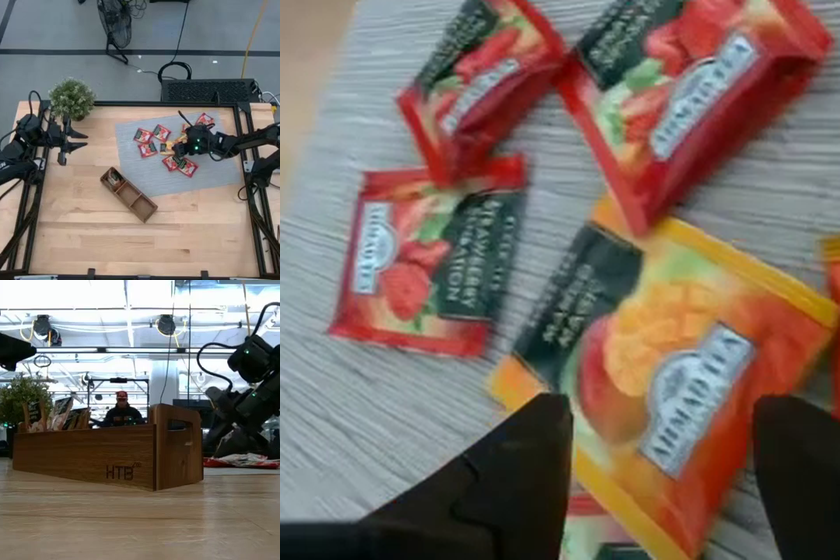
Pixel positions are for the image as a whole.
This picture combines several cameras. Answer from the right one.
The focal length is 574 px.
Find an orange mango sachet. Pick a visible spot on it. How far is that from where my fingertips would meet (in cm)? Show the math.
Where the fingertips would meet: pixel (664, 407), depth ≈ 10.9 cm
Orange mango sachet: pixel (679, 395), depth ≈ 12.3 cm
Ahead = object depth - fingertip depth = 12.3 - 10.9 = 1.4 cm
Right of the fingertips ≈ 0.5 cm
Down from the fingertips ≈ 0.0 cm
Total distance = √(ahead² + right² + down²) = √(1.4² + 0.5² + 0.0²) = 1.5 cm
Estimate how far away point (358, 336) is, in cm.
20.1
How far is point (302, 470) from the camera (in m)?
0.213
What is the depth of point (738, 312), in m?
0.121
